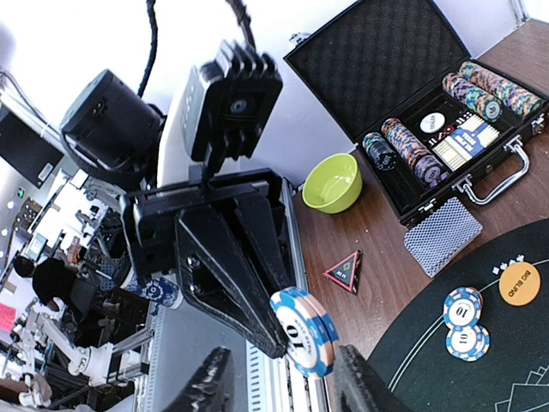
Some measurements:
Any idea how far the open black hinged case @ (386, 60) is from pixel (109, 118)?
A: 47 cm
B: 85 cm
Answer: A: 47 cm
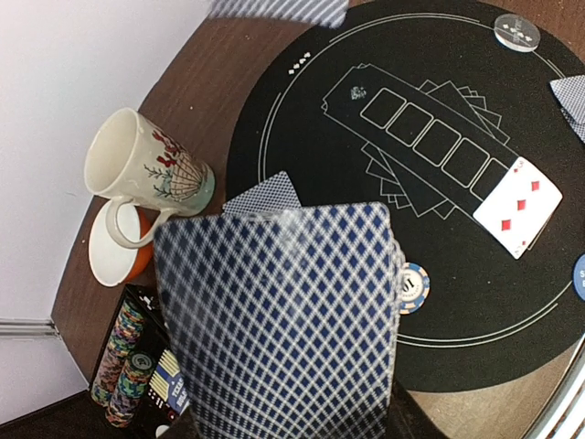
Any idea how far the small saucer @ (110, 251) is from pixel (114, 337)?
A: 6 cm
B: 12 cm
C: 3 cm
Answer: B: 12 cm
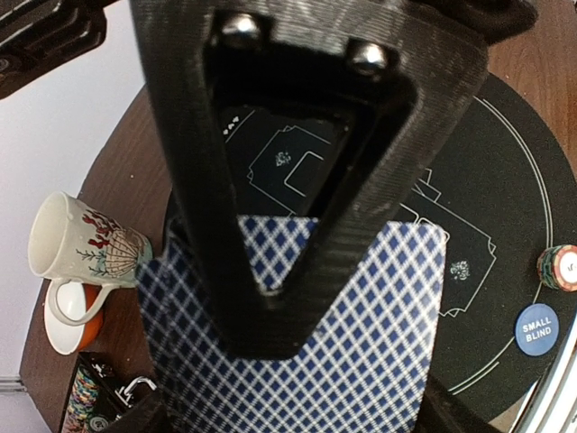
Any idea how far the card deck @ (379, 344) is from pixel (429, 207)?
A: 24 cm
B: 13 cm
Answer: A: 24 cm
